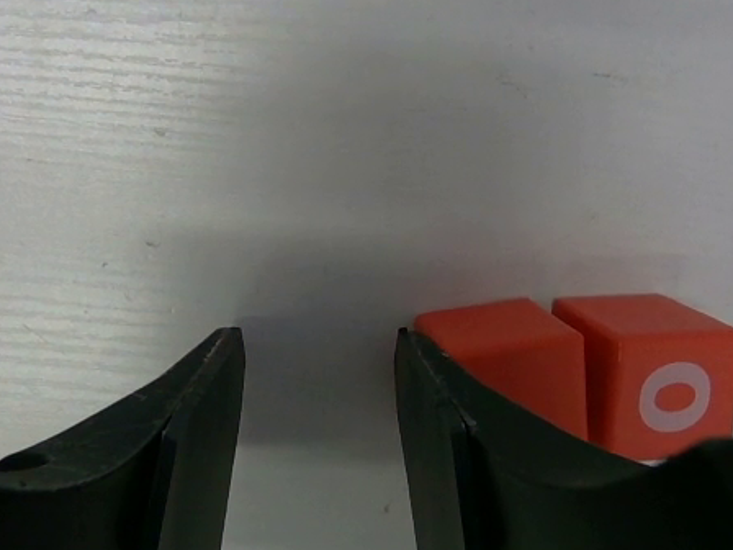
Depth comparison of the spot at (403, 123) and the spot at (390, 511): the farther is the spot at (390, 511).
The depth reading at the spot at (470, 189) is 6.0 inches.
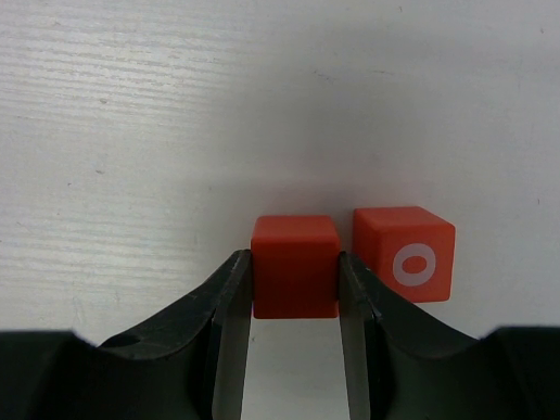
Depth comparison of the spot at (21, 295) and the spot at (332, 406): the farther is the spot at (332, 406).
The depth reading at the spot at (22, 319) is 6.6 inches.
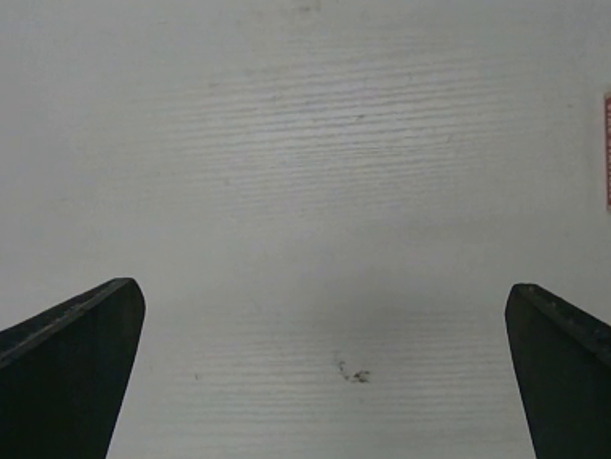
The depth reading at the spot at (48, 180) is 13.0 inches.
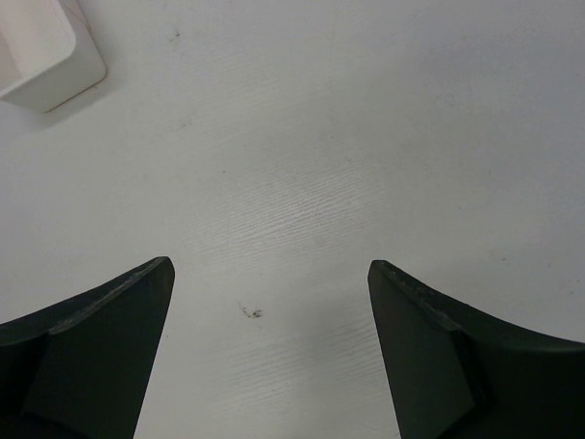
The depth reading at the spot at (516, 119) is 12.5 inches.
